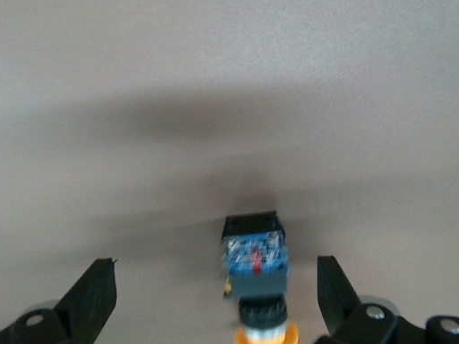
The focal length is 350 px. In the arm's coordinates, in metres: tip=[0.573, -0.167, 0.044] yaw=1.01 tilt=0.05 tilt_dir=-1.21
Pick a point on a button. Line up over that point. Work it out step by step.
Button: pixel (257, 265)
Spot straight below the gripper: (221, 232)
Gap right in the picture ≈ 0.020 m
Gap up in the picture ≈ -0.013 m
Picture right, in the arm's axes = (cos(yaw), sin(yaw)) = (cos(1.01), sin(1.01)) = (0.532, 0.847)
Picture up, in the arm's axes = (-sin(yaw), cos(yaw)) = (-0.847, 0.532)
Move = gap right × picture right + gap up × picture up = 0.020 × (0.532, 0.847) + (-0.013) × (-0.847, 0.532) = (0.022, 0.010) m
Target = tip + move = (0.573, -0.167) + (0.022, 0.010) = (0.595, -0.157) m
Distance to move = √(0.022² + 0.010²) = 0.024 m
Lined up already (within 0.02 m)? 0.024 ≥ 0.02, so no
